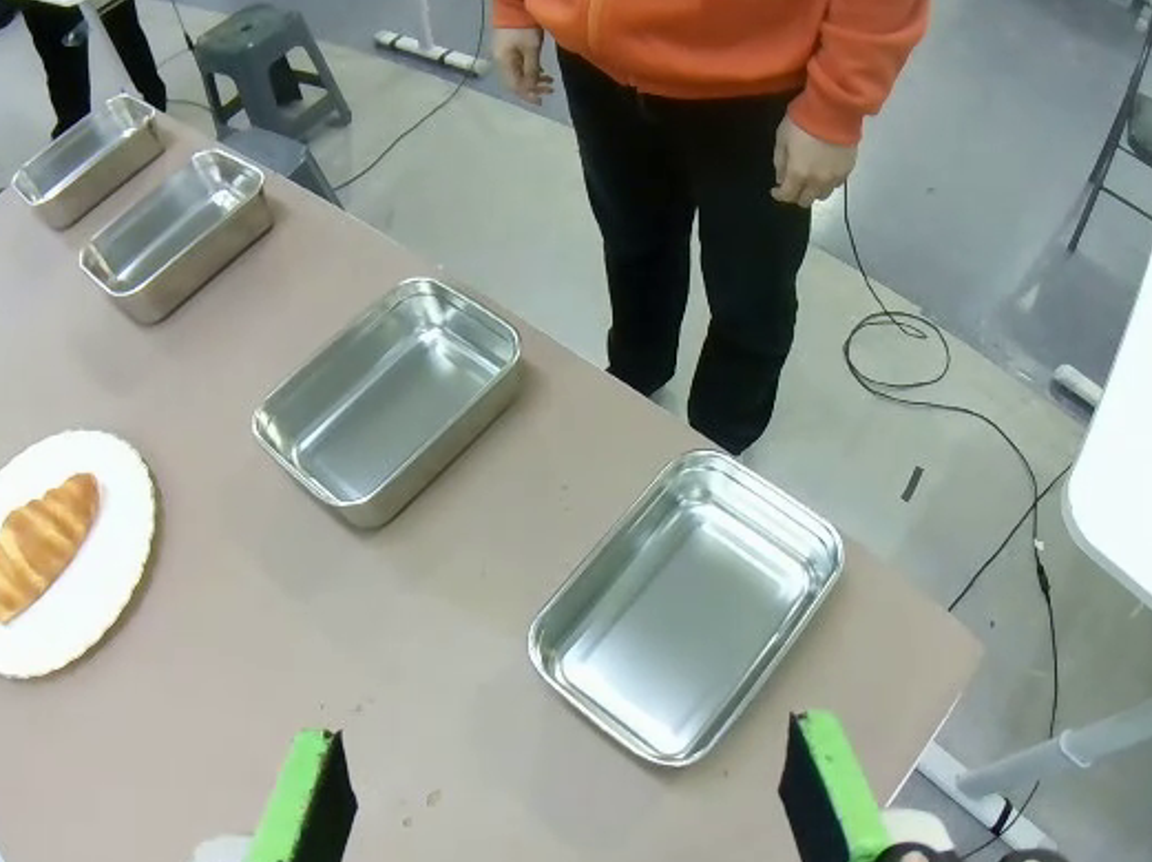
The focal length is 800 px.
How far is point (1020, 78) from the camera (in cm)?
206.9
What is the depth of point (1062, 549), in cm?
137.2
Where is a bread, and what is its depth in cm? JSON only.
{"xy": [40, 540], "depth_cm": 55.9}
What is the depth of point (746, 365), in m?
1.249
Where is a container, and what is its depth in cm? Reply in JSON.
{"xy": [142, 250], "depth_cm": 73.2}
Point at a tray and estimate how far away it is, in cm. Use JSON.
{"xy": [668, 628], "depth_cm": 51.3}
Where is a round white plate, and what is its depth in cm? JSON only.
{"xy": [93, 589], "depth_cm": 55.8}
